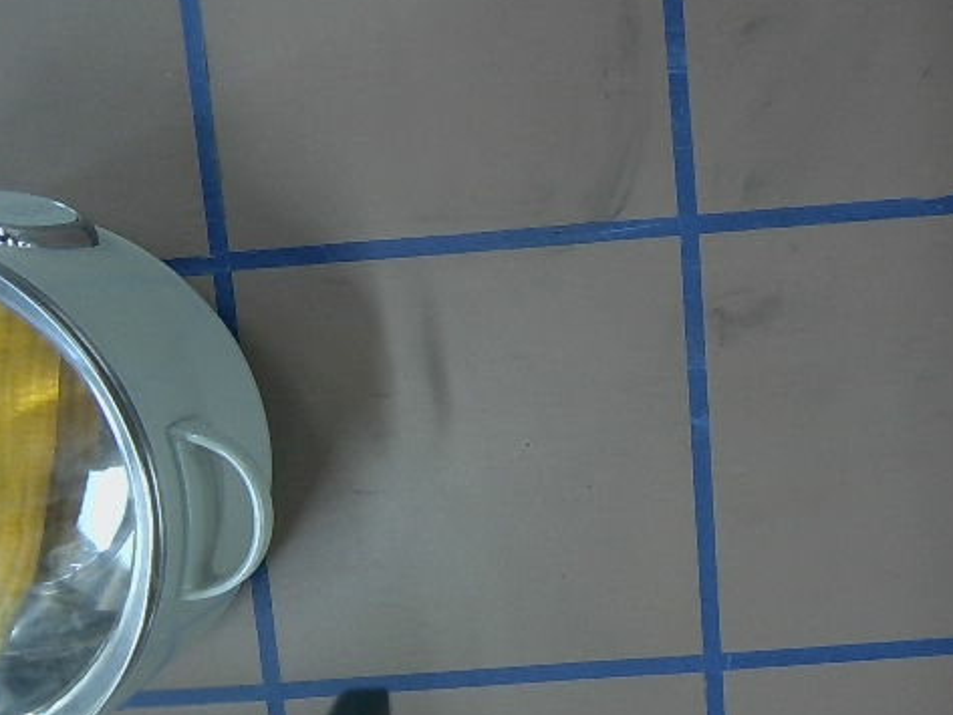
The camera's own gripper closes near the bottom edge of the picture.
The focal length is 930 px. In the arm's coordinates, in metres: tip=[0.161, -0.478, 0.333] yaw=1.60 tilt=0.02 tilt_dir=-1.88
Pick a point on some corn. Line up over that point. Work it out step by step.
Corn: pixel (5, 371)
Going straight down, the gripper lands at: (638, 413)
Gap right in the picture ≈ -0.274 m
Gap up in the picture ≈ 0.035 m
Picture right, in the arm's axes = (cos(yaw), sin(yaw)) = (cos(1.60), sin(1.60)) = (-0.029, 1.000)
Picture up, in the arm's axes = (-sin(yaw), cos(yaw)) = (-1.000, -0.029)
Move = gap right × picture right + gap up × picture up = -0.274 × (-0.029, 1.000) + 0.035 × (-1.000, -0.029) = (-0.027, -0.275) m
Goal = tip + move = (0.161, -0.478) + (-0.027, -0.275) = (0.134, -0.753) m
Length of the move = √((-0.027)² + (-0.275)²) = 0.276 m
Already lined up (within 0.02 m)? 0.276 ≥ 0.02, so no
